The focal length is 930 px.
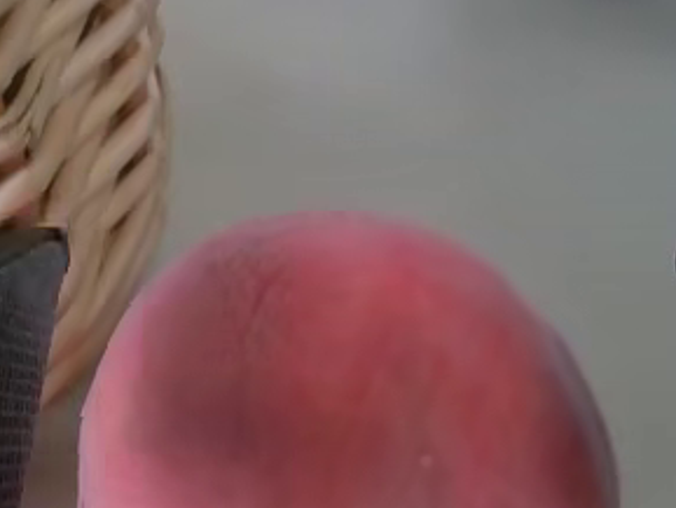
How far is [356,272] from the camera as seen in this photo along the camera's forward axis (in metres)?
0.11

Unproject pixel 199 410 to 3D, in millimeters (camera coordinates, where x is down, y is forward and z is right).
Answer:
(18, 110, -16)

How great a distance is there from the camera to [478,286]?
0.11 m

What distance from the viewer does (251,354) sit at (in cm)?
10.9

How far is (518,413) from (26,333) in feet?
0.18

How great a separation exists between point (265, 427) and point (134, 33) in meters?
0.07

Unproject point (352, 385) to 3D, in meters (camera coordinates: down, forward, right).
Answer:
(0.015, 0.106, 0.001)

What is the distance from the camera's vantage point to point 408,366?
0.11 m

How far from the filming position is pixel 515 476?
109mm

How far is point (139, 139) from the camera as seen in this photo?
0.508 feet

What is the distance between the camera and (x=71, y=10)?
0.13 meters

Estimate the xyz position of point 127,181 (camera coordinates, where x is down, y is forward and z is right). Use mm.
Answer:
(-13, 158, -36)

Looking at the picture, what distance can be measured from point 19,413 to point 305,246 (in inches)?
1.56

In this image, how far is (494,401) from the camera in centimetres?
10.8

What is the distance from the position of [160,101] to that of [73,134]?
0.03 metres

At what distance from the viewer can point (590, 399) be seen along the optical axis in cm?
12.3
